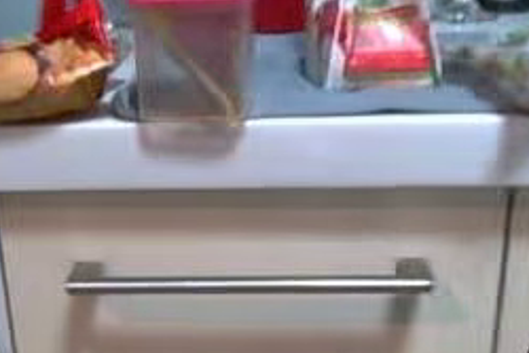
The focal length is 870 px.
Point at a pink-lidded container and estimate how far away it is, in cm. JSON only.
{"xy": [189, 17], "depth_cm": 44.1}
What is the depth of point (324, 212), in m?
0.502
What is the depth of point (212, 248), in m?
0.516
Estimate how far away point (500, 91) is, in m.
0.465
